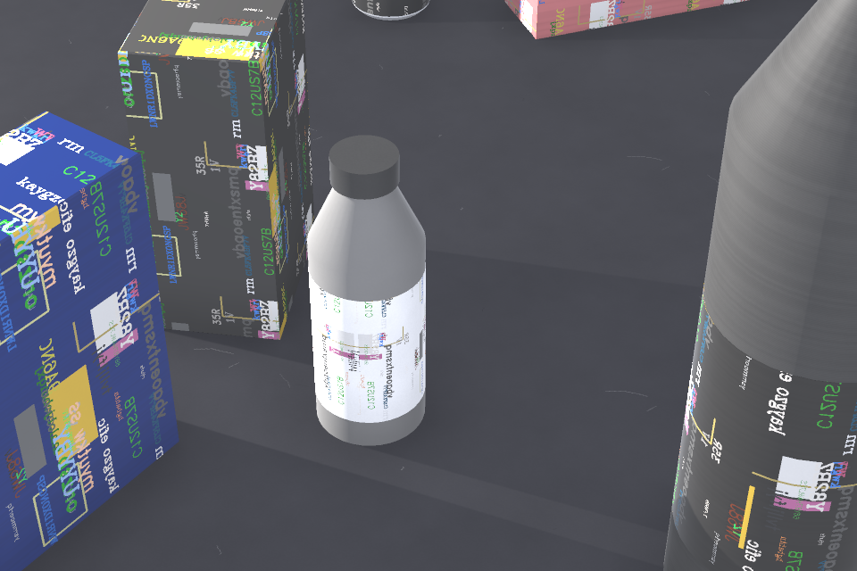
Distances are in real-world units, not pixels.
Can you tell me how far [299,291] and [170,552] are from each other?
188 mm

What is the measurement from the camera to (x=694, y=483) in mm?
619

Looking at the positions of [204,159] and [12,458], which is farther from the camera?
[204,159]

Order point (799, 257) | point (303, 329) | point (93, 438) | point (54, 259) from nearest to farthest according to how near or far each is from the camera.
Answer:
1. point (799, 257)
2. point (54, 259)
3. point (93, 438)
4. point (303, 329)

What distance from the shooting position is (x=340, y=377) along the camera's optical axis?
0.719 m

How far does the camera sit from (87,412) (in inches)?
26.63

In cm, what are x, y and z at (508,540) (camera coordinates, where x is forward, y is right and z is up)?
(69.6, 3.5, -11.3)

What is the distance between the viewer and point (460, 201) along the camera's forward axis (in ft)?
2.943

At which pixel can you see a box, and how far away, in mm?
[222,158], 735 mm

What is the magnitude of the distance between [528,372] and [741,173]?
10.78 inches

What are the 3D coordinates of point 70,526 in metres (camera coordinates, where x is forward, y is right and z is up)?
(0.698, -0.159, -0.107)

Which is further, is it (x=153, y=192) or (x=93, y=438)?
(x=153, y=192)

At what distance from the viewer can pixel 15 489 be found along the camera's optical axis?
25.84 inches

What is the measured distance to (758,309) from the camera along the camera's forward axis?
54.4 centimetres

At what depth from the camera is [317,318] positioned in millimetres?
709

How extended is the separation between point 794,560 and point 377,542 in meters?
0.187

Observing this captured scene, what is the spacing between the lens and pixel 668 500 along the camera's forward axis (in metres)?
0.716

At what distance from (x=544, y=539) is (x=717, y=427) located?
135 millimetres
